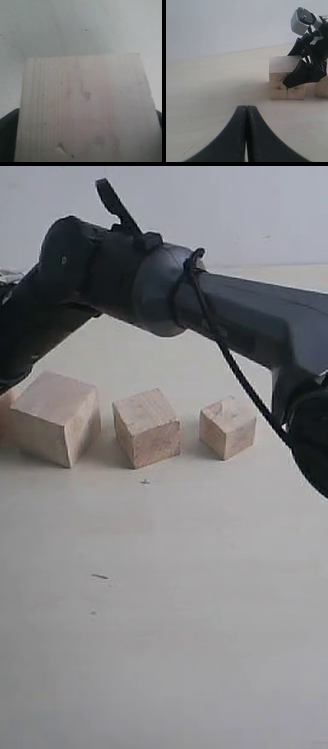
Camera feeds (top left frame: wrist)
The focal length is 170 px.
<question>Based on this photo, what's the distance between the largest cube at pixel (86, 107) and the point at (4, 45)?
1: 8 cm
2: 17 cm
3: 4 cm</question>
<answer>2</answer>
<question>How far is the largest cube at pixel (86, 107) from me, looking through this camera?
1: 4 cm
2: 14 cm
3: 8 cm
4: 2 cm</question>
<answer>3</answer>
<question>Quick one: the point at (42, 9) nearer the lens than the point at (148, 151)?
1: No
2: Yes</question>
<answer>1</answer>
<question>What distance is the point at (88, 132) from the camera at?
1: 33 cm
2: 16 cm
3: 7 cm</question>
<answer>3</answer>
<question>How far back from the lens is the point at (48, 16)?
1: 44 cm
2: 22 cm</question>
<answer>2</answer>
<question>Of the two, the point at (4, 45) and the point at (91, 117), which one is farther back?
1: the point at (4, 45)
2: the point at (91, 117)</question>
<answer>1</answer>
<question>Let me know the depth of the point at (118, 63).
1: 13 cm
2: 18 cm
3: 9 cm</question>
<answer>3</answer>
